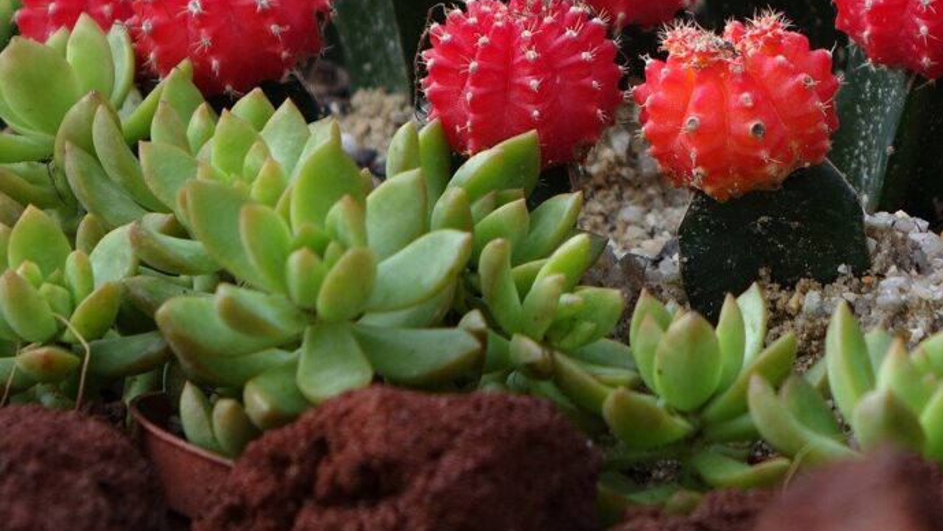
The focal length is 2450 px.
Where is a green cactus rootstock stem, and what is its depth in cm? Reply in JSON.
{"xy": [906, 137], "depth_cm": 59.3}
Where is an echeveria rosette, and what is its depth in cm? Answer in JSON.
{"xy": [325, 286], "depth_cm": 49.2}
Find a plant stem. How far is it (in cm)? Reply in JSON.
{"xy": [368, 29], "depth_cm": 65.9}
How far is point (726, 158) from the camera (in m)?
0.541
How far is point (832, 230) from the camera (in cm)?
56.2
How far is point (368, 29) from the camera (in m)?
0.659
